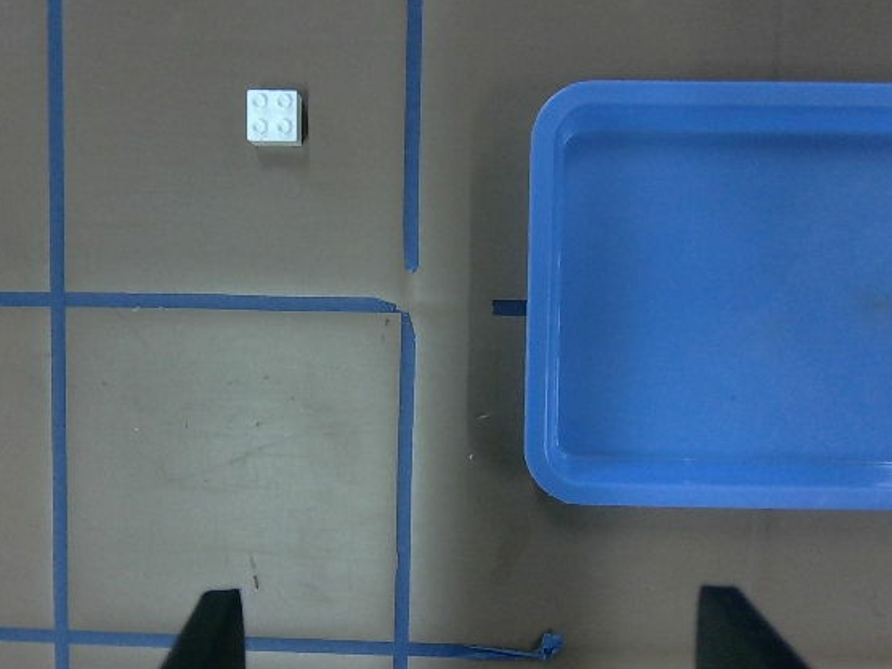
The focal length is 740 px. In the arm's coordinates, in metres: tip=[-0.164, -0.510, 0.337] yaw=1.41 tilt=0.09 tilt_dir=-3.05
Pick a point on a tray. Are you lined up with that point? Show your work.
Tray: pixel (727, 297)
Where the gripper would land: (450, 398)
Error right in the picture ≈ 0.185 m
Error up in the picture ≈ 0.065 m
Picture right, in the arm's axes = (cos(yaw), sin(yaw)) = (cos(1.41), sin(1.41)) = (0.160, 0.987)
Picture up, in the arm's axes = (-sin(yaw), cos(yaw)) = (-0.987, 0.160)
Move = error right × picture right + error up × picture up = 0.185 × (0.160, 0.987) + 0.065 × (-0.987, 0.160) = (-0.035, 0.193) m
New position = tip + move = (-0.164, -0.510) + (-0.035, 0.193) = (-0.199, -0.317) m
Distance to move = √((-0.035)² + 0.193²) = 0.196 m
Lined up (within 0.02 m)? 0.196 ≥ 0.02, so no
